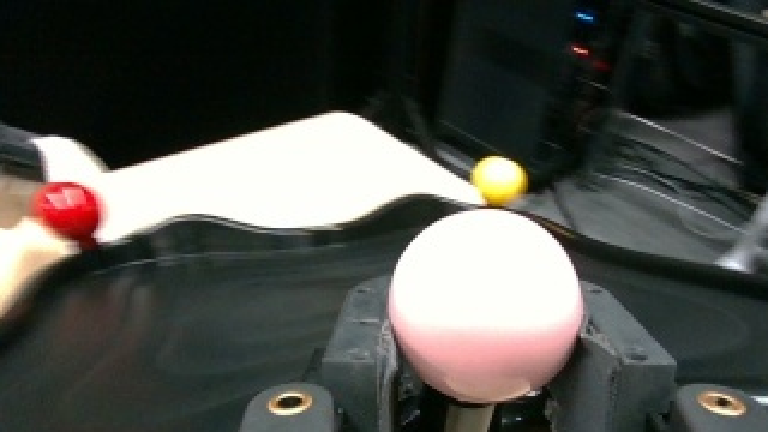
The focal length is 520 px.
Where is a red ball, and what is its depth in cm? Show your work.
Location: (68, 207)
Edges: (59, 233), (75, 183)
Size in pixels = sqrt((75 - 59)^2 + (233 - 183)^2) = 52 px
True size: about 3.6 cm
Depth = focal length * true size / size in pixels = 520 * 3.6 / 52 = 36.0 cm
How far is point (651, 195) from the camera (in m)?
1.885
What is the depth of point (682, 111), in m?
1.997
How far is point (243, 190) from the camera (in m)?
0.542
